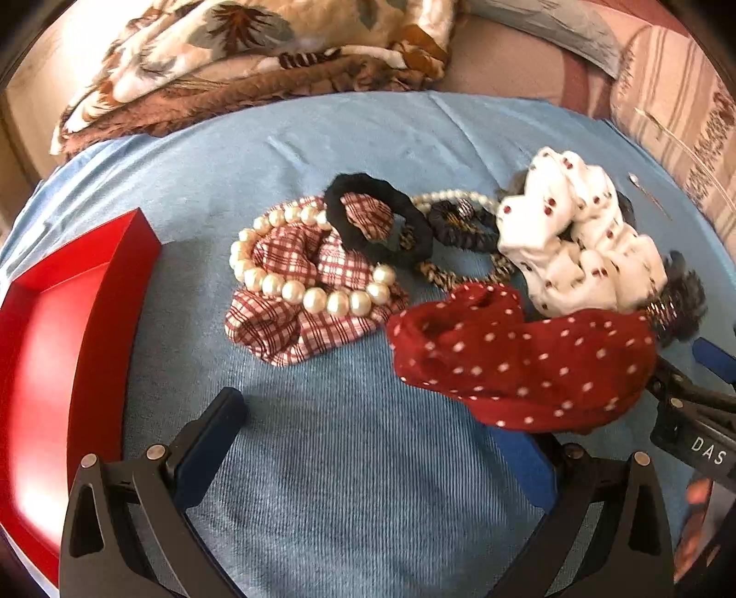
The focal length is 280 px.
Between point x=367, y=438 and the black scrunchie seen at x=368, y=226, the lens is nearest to point x=367, y=438.
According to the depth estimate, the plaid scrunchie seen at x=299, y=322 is 10.8 centimeters from the camera.
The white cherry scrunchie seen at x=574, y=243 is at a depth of 9.1 centimeters.
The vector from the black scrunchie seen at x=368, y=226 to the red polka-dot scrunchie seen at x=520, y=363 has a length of 8.5 centimeters.
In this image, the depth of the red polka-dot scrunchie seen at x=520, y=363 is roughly 6.2 centimeters.
